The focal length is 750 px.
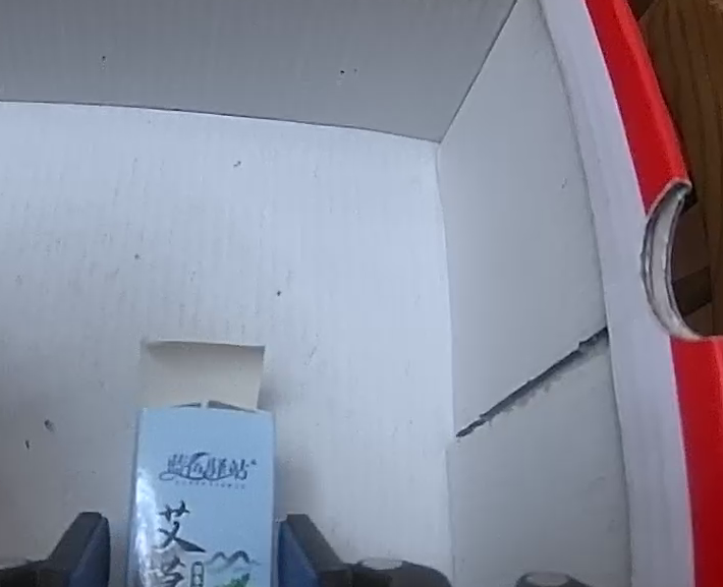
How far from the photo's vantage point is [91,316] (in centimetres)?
19.5

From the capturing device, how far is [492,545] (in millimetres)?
172

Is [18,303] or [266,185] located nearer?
[18,303]

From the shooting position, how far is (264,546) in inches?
5.82

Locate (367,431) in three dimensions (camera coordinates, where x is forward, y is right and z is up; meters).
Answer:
(0.203, 0.002, -0.037)

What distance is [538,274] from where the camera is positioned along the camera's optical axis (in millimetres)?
172

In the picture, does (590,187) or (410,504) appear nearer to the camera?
(590,187)

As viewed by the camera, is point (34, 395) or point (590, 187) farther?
point (34, 395)

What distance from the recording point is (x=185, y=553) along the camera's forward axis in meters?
0.143

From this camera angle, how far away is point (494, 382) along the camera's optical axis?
18.7 cm

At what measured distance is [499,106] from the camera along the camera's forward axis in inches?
7.88

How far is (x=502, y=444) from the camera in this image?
17.6 cm

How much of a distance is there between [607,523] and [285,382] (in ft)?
0.331

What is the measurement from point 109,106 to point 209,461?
0.129 metres

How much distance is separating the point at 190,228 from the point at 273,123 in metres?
0.047

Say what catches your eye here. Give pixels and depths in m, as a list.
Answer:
- pale blue carton [201,577]: 0.143 m

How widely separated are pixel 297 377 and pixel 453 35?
0.345ft

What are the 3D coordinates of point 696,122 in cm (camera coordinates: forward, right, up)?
(34.8, 17.0, 8.6)
